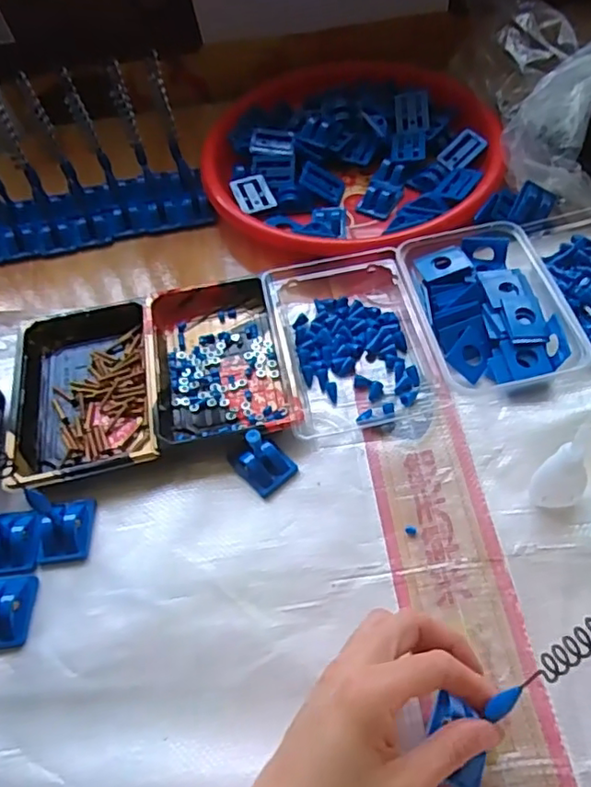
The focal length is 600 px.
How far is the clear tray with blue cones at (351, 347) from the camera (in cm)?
49.1
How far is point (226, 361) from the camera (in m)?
0.47
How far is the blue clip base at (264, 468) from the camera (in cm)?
42.2
